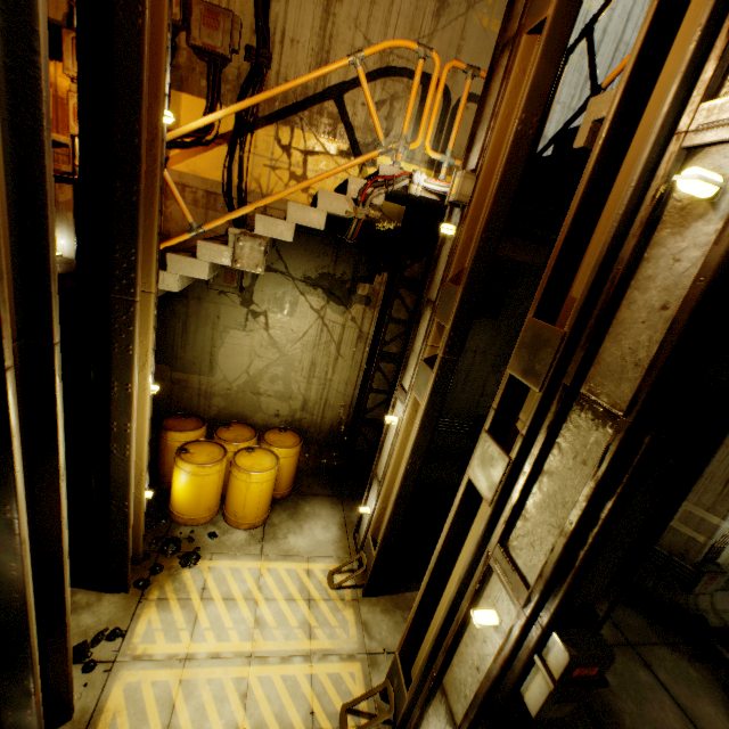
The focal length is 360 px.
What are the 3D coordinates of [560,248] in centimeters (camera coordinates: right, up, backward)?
(145, 85, -269)

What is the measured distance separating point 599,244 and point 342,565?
560 centimetres

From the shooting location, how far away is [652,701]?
517 cm

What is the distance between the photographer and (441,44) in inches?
235

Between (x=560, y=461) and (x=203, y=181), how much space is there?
6574 millimetres

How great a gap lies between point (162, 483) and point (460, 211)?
21.8ft

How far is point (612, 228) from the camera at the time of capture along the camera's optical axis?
2268 millimetres

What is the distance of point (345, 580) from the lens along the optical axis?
5586mm

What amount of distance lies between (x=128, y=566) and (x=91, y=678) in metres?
1.10

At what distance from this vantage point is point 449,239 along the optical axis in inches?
189

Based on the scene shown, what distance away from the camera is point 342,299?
7.21 metres

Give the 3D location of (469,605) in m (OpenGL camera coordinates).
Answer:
(0.89, -2.04, -3.09)

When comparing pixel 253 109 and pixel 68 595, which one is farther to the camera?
pixel 253 109

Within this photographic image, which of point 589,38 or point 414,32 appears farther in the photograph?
point 414,32

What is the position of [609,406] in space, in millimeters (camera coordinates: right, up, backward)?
(1464, -248, -2174)

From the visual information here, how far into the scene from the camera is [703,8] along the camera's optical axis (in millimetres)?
1934

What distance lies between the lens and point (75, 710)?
3.71 m

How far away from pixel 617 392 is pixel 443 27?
265 inches

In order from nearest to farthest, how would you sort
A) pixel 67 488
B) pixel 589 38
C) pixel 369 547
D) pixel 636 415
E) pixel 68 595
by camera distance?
pixel 636 415
pixel 68 595
pixel 589 38
pixel 369 547
pixel 67 488

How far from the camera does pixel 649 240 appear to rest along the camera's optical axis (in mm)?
2098

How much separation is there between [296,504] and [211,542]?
1.70m

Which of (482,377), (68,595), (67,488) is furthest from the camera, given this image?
(482,377)

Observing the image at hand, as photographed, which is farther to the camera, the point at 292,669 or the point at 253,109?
the point at 253,109
